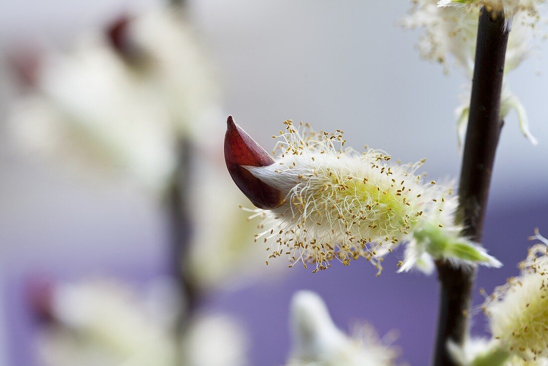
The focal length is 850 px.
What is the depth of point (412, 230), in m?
0.094
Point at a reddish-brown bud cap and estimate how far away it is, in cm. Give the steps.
Location: (248, 157)
Edges: (226, 120), (269, 208)
Size in pixels = √((269 − 226)² + (208 − 120)²) = 98 px
Real size ≈ 1.0 cm
Distance from the camera = focal length × real size / size in pixels = 850 × 1.0 / 98 = 8.7 cm
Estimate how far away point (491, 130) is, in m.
0.095
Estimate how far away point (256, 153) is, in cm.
8.8
